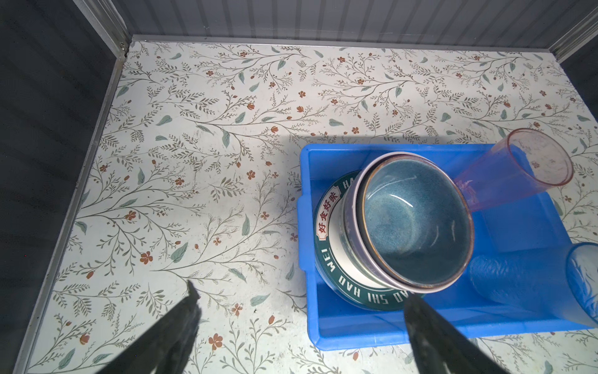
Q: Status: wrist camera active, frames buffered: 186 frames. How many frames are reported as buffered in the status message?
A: 186 frames
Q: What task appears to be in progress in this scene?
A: Tableware appears to be being placed into or removed from a plastic container.
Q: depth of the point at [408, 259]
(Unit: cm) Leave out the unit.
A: 27.0
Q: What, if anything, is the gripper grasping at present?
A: Nothing appears to be grasped.
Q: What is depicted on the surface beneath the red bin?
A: The bin is blue; the surface has a floral and leaf pattern.
